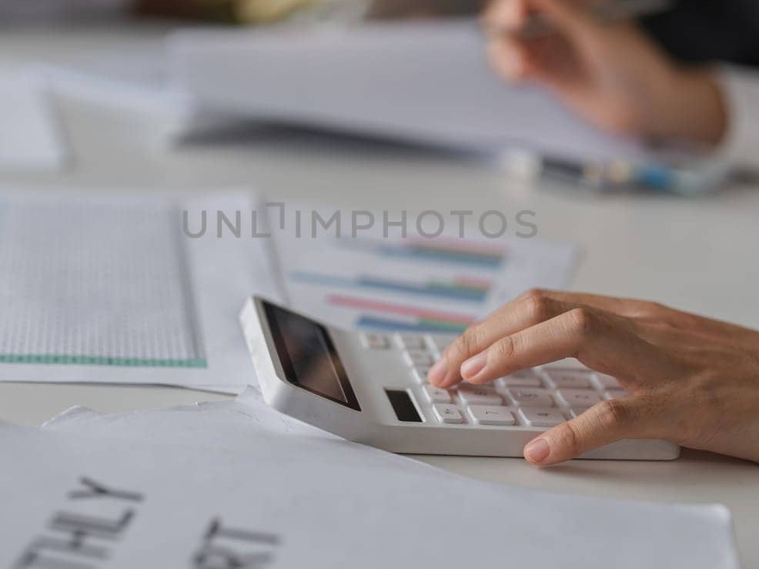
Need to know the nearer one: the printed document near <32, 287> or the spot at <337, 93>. For the printed document near <32, 287> versus the spot at <337, 93>, closer to the camera is the printed document near <32, 287>.
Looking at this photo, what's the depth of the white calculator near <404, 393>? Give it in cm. In camera coordinates, the white calculator near <404, 393> has a depth of 82.5 cm.
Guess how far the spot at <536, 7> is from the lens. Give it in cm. From where the picture was taken, the spot at <536, 7> is about 126.5 cm away.
